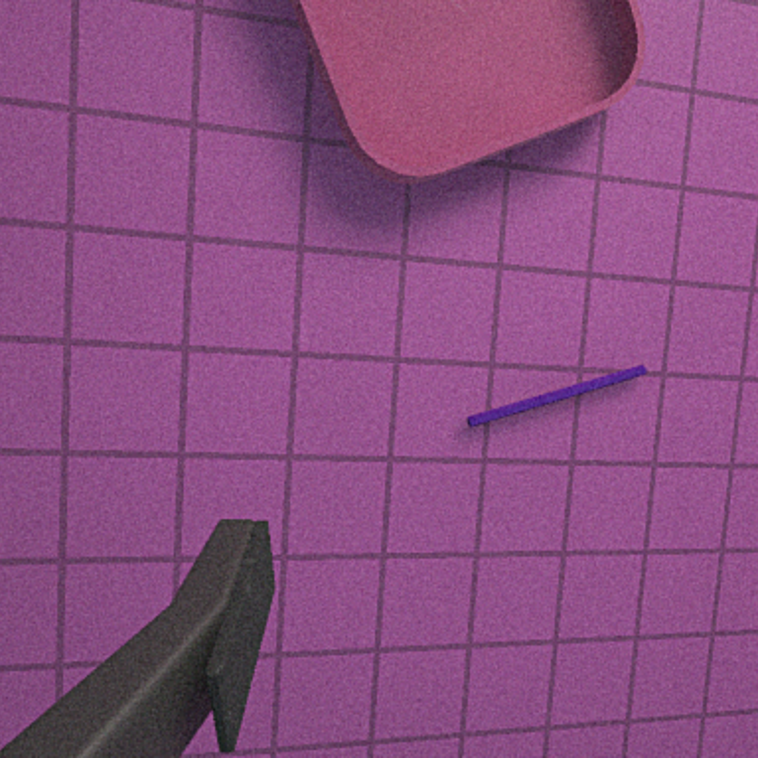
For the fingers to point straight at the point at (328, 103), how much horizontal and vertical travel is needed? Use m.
Left 0.052 m and up 0.067 m

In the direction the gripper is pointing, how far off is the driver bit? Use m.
Approx. 0.096 m

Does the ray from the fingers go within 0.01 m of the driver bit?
Nope

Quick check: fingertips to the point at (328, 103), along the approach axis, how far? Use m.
Approx. 0.110 m

